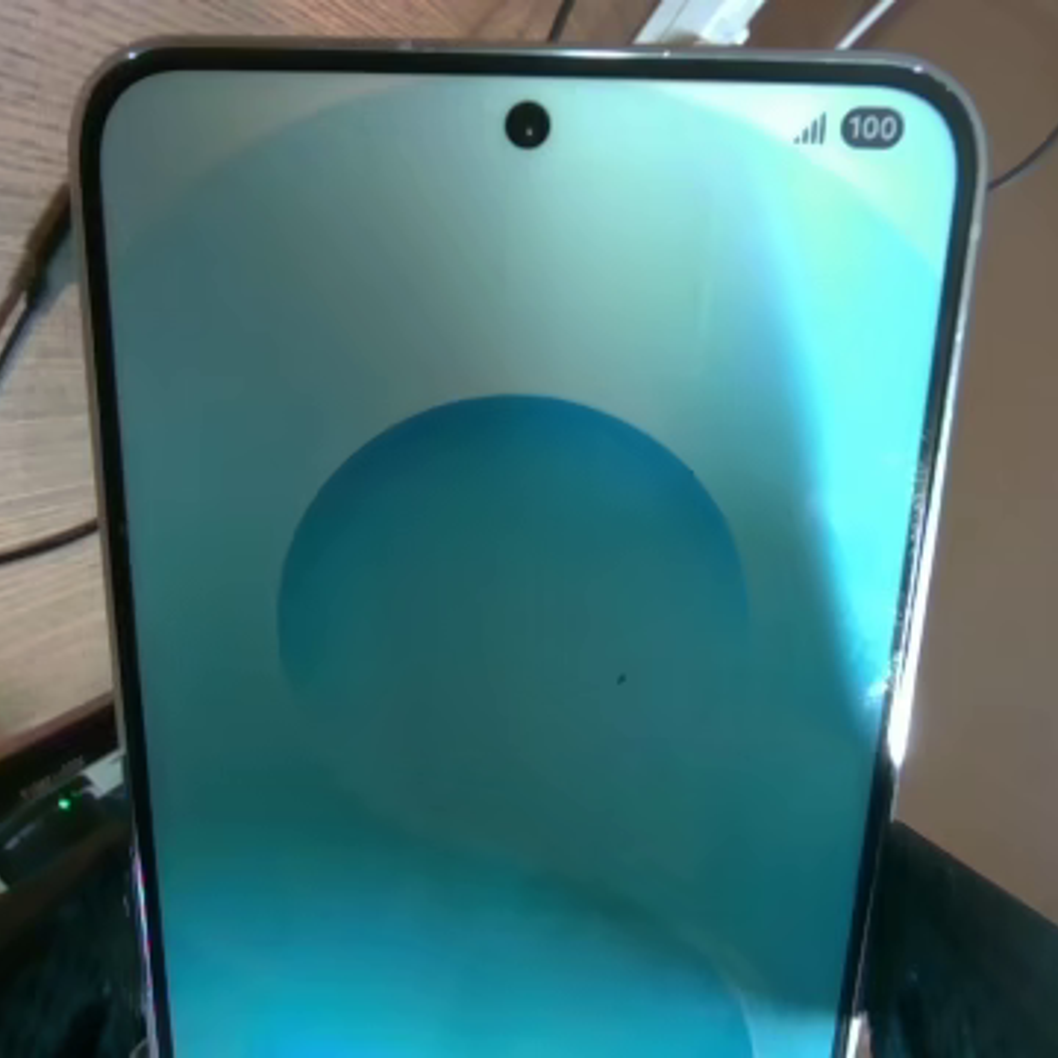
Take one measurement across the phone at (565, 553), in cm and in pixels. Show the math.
Actual span: about 7.0 cm
Edges: (103, 546), (926, 560)
Apparent span = sqrt((926 - 103)^2 + (560 - 546)^2) = 823 px
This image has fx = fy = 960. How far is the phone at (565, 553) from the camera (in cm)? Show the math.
Distance from the camera = focal length * actual span / apparent span = 960 * 7.0 / 823 = 8.2 cm
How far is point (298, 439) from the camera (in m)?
0.078
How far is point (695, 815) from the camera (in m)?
0.087
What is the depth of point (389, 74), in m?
0.071
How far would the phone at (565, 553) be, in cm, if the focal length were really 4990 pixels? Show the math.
Distance from the camera = focal length * actual span / apparent span = 4990 * 7.0 / 823 = 42.4 cm
